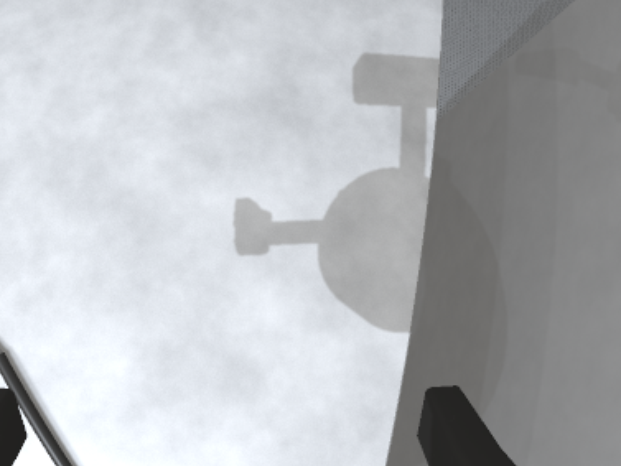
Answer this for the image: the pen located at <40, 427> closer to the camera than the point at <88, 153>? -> Yes
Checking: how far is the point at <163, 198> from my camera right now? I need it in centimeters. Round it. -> Depth: 37 cm.
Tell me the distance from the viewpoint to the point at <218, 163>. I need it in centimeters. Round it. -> I'd estimate 39 cm.
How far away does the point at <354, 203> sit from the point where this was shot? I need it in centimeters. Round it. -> Somewhere near 41 cm.
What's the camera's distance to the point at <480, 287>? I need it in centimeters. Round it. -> 79 cm from the camera.
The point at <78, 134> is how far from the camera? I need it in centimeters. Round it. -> Somewhere near 37 cm.
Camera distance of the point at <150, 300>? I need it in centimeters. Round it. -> Maybe 35 cm.
